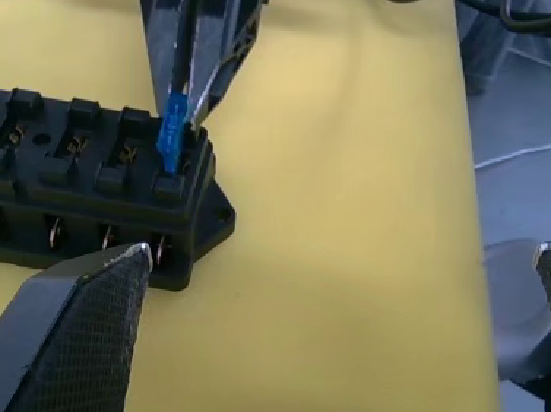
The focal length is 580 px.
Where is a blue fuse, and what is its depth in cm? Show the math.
Position in the image: (174, 121)
Edges: (165, 171), (176, 93)
Size in pixels = √((176 - 165)² + (171 - 93)²) = 79 px
Real size ≈ 2.2 cm
Distance = focal length × real size / size in pixels = 580 × 2.2 / 79 = 16.2 cm
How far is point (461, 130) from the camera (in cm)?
24.4
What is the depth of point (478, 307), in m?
0.189
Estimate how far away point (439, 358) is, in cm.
17.5
